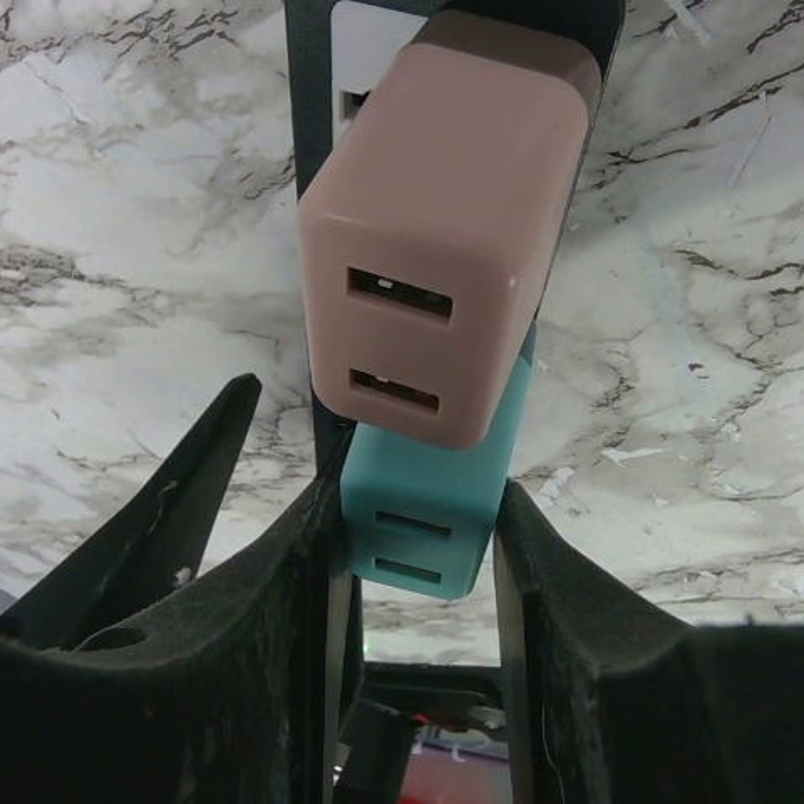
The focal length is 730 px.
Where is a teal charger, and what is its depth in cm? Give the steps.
Location: (421, 489)
Edges: (358, 428), (507, 467)
Apparent size = √((507 − 358)² + (467 − 428)²) = 154 px
Real size ≈ 2.7 cm
Depth = focal length × real size / apparent size = 730 × 2.7 / 154 = 12.8 cm
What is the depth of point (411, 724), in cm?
46.7
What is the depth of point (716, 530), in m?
0.242
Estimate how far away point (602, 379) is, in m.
0.197
